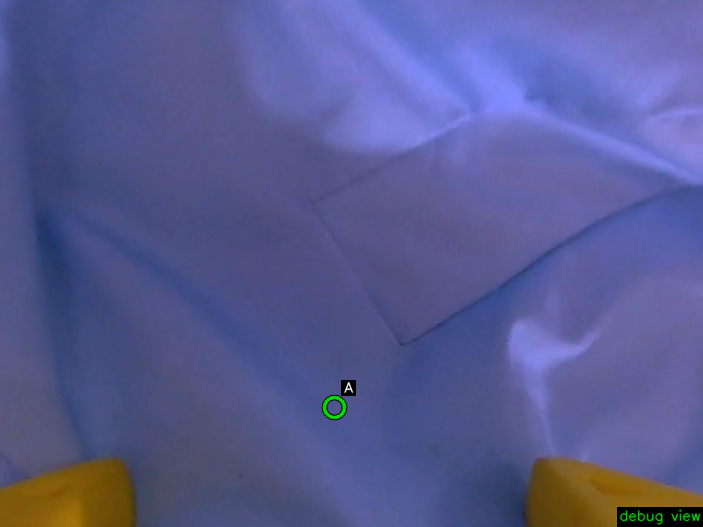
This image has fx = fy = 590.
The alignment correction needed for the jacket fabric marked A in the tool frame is 0.0 inches to the right and 0.3 inches up.
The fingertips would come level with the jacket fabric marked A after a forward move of 0.5 inches.
